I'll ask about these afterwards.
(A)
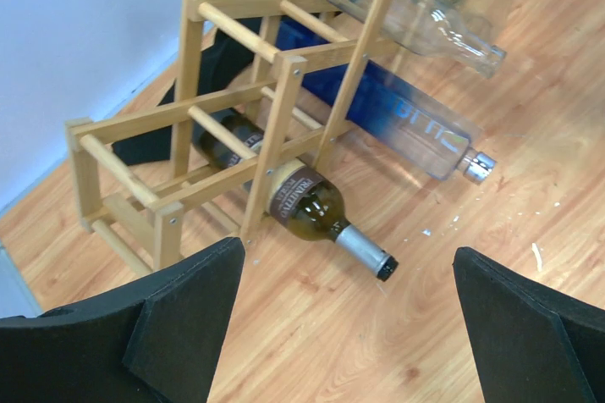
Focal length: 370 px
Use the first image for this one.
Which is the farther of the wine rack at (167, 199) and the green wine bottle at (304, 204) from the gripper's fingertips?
green wine bottle

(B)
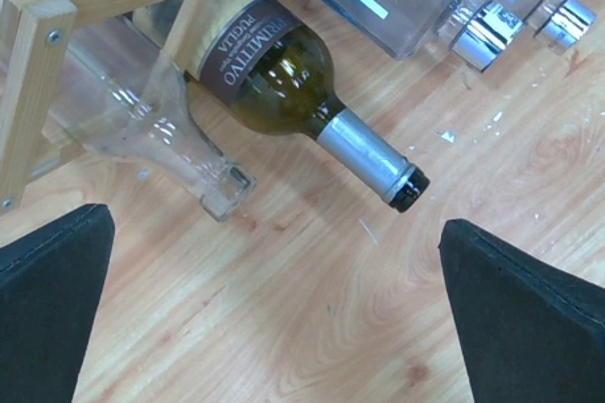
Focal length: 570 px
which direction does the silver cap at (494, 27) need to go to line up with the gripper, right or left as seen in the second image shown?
left

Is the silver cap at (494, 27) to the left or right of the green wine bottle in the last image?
right

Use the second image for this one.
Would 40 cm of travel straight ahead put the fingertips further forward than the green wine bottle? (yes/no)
yes

